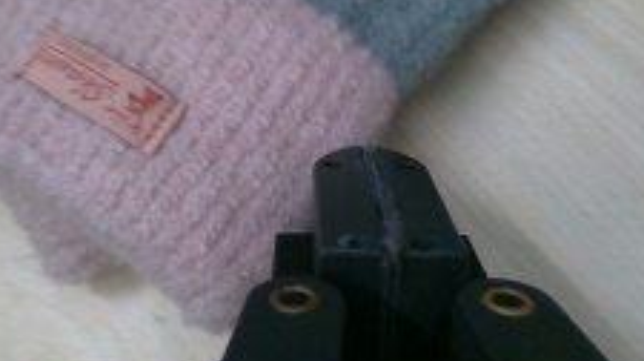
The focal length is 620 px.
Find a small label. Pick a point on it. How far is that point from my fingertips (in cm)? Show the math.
Where the fingertips would meet: pixel (351, 188), depth ≈ 11.2 cm
Small label: pixel (78, 73), depth ≈ 10.9 cm
Forward = object depth − fingertip depth = 10.9 − 11.2 = -0.3 cm
Right of the fingertips ≈ -4.8 cm
Down from the fingertips ≈ -2.0 cm
Straight-line distance = √(forward² + right² + down²) = √((-0.3)² + (-4.8)² + (-2.0)²) = 5.2 cm
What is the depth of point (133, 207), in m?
0.105
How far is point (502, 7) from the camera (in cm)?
13.1
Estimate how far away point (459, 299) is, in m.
0.070
